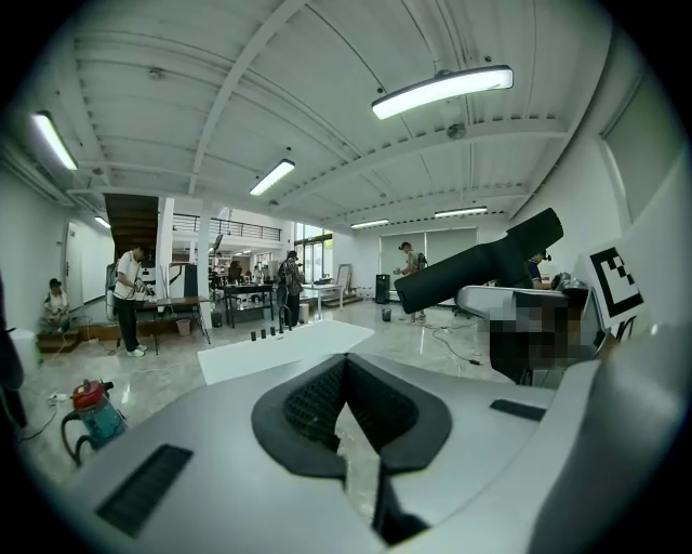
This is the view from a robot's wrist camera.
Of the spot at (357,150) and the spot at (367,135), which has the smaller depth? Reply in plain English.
Of the two, the spot at (357,150) and the spot at (367,135), the one nearest the camera is the spot at (367,135).
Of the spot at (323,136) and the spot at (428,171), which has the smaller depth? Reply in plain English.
Of the two, the spot at (323,136) and the spot at (428,171), the one nearest the camera is the spot at (323,136).
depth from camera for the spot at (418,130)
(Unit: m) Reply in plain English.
Measured from the camera, the spot at (418,130) is 1.52m away.
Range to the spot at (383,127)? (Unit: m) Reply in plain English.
The z-distance from the camera to the spot at (383,127) is 1.53m.
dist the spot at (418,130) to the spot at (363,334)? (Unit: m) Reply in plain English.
The spot at (363,334) lies at a distance from the spot at (418,130) of about 2.49m.
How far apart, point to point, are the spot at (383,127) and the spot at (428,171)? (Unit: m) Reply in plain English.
distance from the spot at (383,127) to the spot at (428,171) is roughly 1.32m
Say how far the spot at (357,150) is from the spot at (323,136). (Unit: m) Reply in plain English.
The segment joining the spot at (357,150) and the spot at (323,136) has a length of 0.54m.
